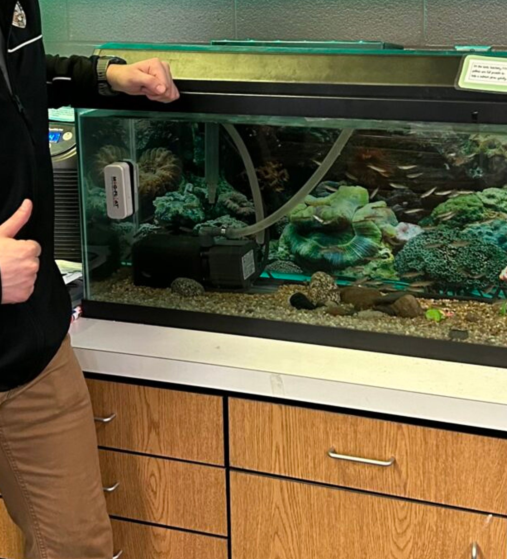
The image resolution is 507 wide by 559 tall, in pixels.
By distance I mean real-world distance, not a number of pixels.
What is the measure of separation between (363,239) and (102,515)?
0.67 m

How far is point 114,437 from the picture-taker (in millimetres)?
1979

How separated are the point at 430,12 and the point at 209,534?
3.80 ft

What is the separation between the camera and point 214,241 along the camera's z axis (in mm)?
2004

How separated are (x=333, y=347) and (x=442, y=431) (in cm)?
27

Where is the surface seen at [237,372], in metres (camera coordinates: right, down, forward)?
(-0.03, 0.16, 1.85)

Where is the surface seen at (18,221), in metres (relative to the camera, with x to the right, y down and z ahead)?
(-0.35, -0.09, 1.57)

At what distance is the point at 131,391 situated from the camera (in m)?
1.94

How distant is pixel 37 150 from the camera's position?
1696 mm

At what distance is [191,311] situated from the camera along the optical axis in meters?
2.02

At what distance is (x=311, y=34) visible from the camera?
237 centimetres

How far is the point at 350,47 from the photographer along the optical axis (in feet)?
6.55

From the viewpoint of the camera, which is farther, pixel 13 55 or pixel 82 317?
pixel 82 317

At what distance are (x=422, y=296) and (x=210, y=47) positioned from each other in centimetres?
62

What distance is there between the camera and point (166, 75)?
72.9 inches

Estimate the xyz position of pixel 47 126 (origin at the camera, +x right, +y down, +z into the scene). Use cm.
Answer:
(-35, -26, 178)

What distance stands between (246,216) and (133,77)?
1.10 ft

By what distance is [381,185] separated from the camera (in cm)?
187

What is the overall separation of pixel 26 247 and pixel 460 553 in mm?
854
